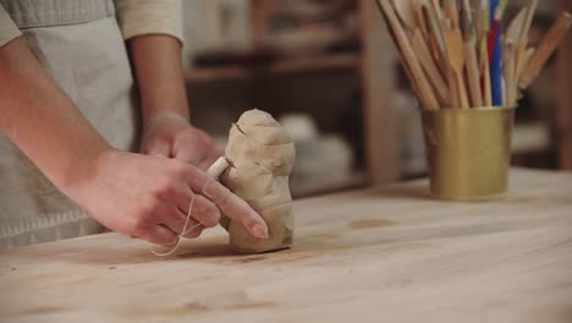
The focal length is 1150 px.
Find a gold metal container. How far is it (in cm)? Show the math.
Position in the image: (468, 152)
Edges: (461, 200), (474, 109)
Size in pixels = sqrt((474 - 461)^2 + (200 - 109)^2) = 92 px
Actual size ≈ 11.9 cm
Distance from the camera = focal length * actual size / size in pixels = 1150 * 11.9 / 92 = 148.8 cm
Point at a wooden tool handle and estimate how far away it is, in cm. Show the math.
Position in the image: (430, 67)
Edges: (413, 32), (447, 105)
Size in pixels = sqrt((447 - 413)^2 + (105 - 32)^2) = 81 px
Actual size ≈ 10.6 cm
Distance from the camera = focal length * actual size / size in pixels = 1150 * 10.6 / 81 = 150.5 cm
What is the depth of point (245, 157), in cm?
124.6
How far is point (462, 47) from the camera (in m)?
1.460
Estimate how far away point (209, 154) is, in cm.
142.5
